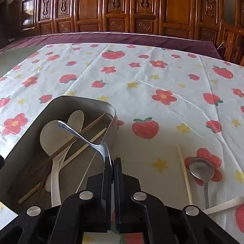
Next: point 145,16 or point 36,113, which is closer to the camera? The closer one is point 36,113.
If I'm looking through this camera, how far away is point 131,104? Depth: 35.2 cm.
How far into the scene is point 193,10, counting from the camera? 91.9 cm from the camera.
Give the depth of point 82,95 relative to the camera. About 37.9 cm.
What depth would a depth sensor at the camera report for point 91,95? Estimated at 37.6 cm.
